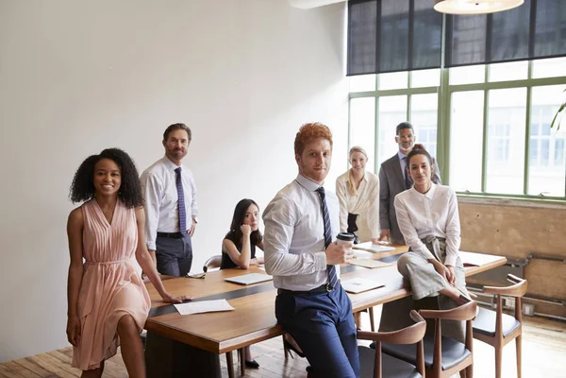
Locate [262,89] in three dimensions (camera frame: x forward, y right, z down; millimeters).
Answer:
(7129, -254, -1248)

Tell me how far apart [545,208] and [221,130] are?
3.72 metres

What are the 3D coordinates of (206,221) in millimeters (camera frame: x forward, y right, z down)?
(6465, -874, 370)

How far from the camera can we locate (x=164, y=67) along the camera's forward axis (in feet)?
19.5

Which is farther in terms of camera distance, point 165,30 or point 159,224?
point 165,30

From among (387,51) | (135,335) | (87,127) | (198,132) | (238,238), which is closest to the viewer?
(135,335)

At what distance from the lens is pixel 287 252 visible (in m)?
2.72

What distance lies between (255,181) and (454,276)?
3688 mm

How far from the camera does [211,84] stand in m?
6.46

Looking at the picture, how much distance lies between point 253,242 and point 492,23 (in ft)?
13.6

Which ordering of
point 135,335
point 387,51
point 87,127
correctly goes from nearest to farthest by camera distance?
point 135,335, point 87,127, point 387,51

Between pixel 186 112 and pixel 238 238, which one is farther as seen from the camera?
pixel 186 112

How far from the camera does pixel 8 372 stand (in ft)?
15.2

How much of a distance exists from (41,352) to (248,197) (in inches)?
116

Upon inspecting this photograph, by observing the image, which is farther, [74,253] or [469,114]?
[469,114]

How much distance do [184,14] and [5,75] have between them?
6.78 ft

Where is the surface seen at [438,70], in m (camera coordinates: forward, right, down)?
(7.38, 2.02, -1.54)

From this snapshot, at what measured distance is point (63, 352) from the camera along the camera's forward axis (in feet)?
16.8

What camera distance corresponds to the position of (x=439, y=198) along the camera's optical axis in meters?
4.02

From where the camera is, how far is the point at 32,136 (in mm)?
4953

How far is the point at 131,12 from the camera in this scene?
5.59 meters

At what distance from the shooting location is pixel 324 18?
795 centimetres

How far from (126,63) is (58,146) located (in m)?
1.09
